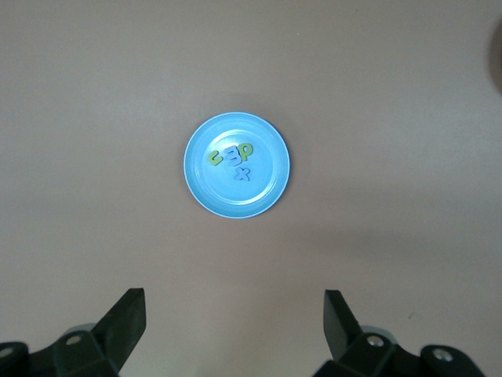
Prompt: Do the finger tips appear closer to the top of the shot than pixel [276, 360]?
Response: Yes.

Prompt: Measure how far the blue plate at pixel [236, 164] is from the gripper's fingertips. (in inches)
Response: Something like 17.2 inches.

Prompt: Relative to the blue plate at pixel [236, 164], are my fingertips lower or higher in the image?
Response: The fingertips are lower in the image.

